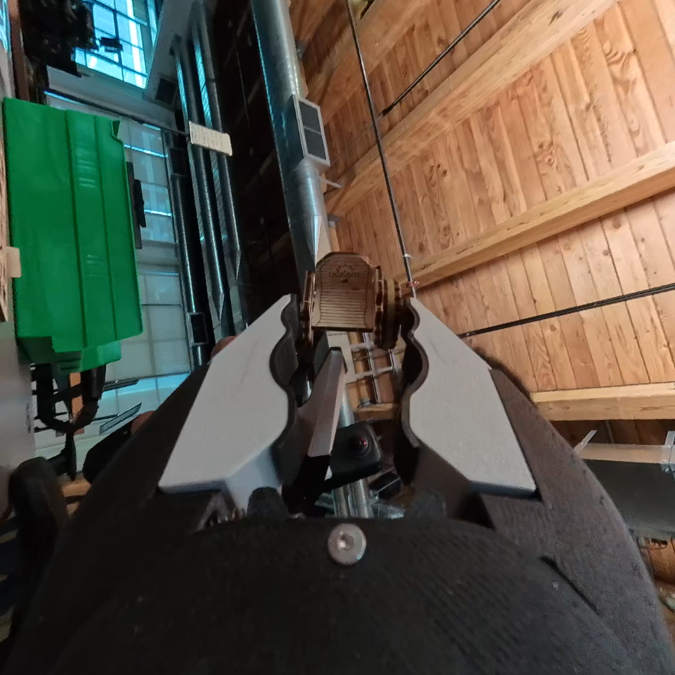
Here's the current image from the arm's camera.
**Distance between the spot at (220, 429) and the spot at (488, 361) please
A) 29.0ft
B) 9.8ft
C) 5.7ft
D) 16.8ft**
B

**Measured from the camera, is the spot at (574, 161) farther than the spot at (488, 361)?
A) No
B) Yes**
A

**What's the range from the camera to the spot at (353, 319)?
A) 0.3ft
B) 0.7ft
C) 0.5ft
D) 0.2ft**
C

